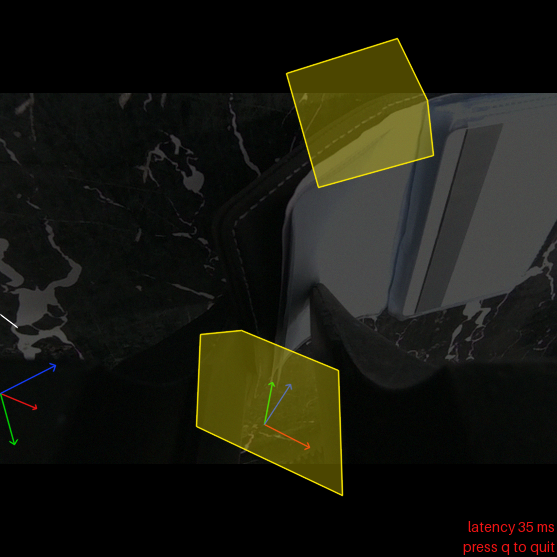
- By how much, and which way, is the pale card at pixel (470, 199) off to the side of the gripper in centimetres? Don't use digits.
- Right: six centimetres
